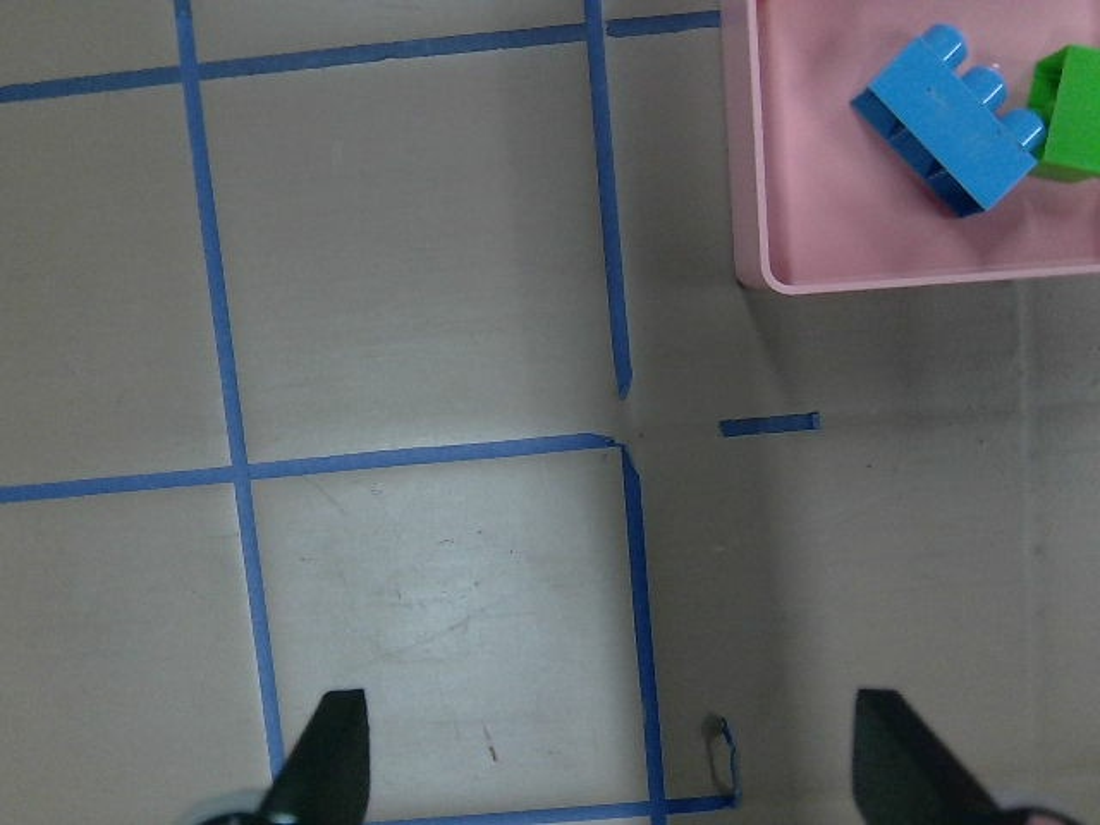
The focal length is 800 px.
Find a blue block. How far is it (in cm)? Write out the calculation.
Location: (934, 112)
Endpoints: (896, 59), (1016, 184)
Size in pixels = sqrt((1016 - 896)^2 + (184 - 59)^2) = 173 px
Actual size ≈ 9.4 cm
Depth = focal length * actual size / size in pixels = 800 * 9.4 / 173 = 43.5 cm
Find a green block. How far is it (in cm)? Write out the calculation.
Location: (1063, 98)
Endpoints: (1063, 48), (1063, 179)
Size in pixels = 179 - 48 = 131 px
Actual size ≈ 6.9 cm
Depth = focal length * actual size / size in pixels = 800 * 6.9 / 131 = 42.1 cm
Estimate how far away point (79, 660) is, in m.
0.51
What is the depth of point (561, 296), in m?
0.48
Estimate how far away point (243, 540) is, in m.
0.50
